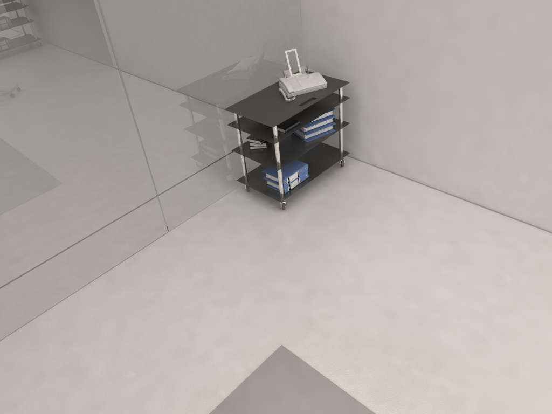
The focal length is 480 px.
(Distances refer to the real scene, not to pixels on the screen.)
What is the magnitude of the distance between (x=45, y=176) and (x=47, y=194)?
0.13 m

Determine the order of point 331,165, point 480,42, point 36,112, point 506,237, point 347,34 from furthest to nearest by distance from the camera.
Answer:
point 331,165
point 347,34
point 506,237
point 480,42
point 36,112

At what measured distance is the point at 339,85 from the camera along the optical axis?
4.15 meters

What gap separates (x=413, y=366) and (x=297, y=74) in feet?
8.51

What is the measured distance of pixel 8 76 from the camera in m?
2.76

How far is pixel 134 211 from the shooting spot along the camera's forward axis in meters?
3.78

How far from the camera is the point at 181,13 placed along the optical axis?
344 cm

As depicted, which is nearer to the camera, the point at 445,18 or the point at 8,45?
the point at 8,45

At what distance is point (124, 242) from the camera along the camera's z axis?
3.82 metres

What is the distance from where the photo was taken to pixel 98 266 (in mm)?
3729

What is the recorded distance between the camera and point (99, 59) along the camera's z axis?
3.12 metres

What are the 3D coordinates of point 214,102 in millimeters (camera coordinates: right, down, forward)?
(-508, -870, 3968)

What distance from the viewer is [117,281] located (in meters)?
3.71

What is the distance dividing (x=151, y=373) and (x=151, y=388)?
11 cm

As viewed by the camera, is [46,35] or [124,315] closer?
[46,35]

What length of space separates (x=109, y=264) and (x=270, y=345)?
1522mm

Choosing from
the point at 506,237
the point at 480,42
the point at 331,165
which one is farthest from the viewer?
the point at 331,165

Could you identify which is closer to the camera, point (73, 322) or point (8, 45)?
point (8, 45)

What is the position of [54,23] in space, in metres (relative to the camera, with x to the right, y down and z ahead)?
(-1.32, -1.09, 2.84)

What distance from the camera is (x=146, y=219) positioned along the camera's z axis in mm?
3902

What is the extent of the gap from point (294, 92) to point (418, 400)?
2538 mm

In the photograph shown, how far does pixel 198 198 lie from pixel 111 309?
123 centimetres

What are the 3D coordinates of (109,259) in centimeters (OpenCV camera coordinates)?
(-131, 41, 378)
